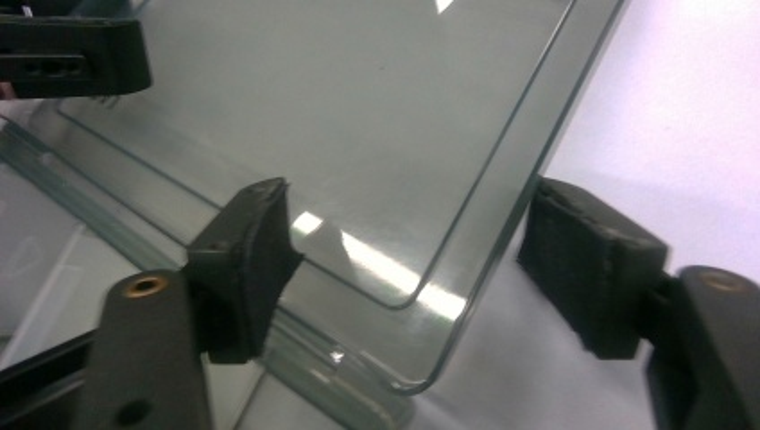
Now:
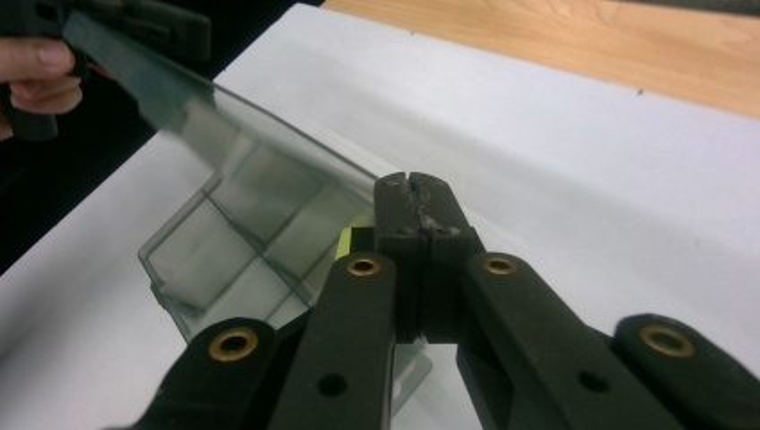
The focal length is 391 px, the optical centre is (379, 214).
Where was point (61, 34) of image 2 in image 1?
out of view
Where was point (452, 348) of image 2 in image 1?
out of view
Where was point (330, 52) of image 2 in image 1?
out of view
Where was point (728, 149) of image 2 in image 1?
out of view
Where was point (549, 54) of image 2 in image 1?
out of view
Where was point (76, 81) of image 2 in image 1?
out of view
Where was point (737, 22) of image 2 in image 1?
out of view
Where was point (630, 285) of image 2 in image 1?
out of view
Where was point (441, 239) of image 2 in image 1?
on the gripper
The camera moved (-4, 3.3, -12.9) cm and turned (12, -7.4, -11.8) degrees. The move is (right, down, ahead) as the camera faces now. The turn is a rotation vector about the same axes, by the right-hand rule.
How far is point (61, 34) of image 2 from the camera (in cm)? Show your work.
Same point in image 1: out of view, so can't triangulate
Depth by eye ≈ 20.8 cm
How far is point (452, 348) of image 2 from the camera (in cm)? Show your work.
Same point in image 1: out of view, so can't triangulate
Depth by eye ≈ 20.8 cm
